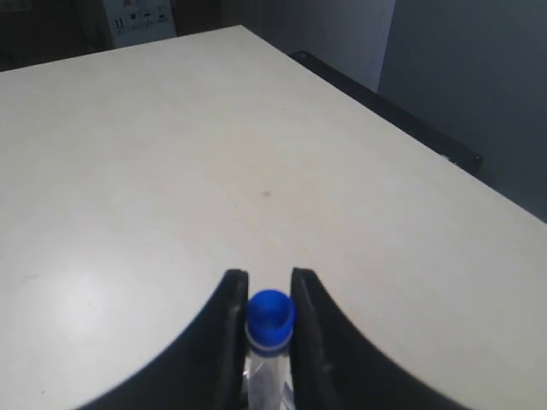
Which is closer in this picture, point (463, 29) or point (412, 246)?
point (412, 246)

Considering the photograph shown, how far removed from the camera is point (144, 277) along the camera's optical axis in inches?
12.97

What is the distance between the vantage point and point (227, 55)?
0.646 meters

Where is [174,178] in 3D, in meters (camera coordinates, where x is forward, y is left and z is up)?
(0.421, 0.098, 0.009)

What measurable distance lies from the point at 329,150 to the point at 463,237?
0.164 m

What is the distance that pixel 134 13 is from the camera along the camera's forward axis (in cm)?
130.1

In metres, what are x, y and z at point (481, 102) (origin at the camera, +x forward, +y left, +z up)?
(0.751, -0.370, 0.150)

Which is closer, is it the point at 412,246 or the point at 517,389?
the point at 517,389

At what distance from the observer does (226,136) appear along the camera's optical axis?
0.481m

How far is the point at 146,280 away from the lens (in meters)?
0.327

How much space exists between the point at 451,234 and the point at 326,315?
317mm

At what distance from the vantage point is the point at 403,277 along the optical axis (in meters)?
0.335

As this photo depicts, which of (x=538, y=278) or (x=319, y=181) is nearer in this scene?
(x=538, y=278)

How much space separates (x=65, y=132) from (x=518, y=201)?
0.723m

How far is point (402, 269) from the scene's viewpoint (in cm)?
34.1

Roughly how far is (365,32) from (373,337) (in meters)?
0.826

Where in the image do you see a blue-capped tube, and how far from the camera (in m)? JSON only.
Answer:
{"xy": [271, 319], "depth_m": 0.110}

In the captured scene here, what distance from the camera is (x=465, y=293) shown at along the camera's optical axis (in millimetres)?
324
